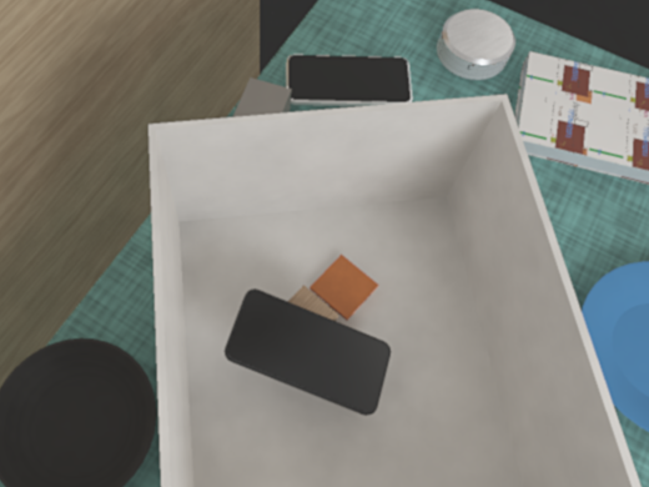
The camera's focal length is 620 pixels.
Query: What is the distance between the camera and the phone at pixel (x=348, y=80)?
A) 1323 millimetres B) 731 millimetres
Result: B
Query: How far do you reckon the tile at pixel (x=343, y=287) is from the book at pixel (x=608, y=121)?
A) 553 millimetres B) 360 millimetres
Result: B
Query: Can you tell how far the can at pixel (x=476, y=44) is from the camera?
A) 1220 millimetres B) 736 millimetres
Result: B
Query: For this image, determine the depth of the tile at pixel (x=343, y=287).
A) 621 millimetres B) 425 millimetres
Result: A
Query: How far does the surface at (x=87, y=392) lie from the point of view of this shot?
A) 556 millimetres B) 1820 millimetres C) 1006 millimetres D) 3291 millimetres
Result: A
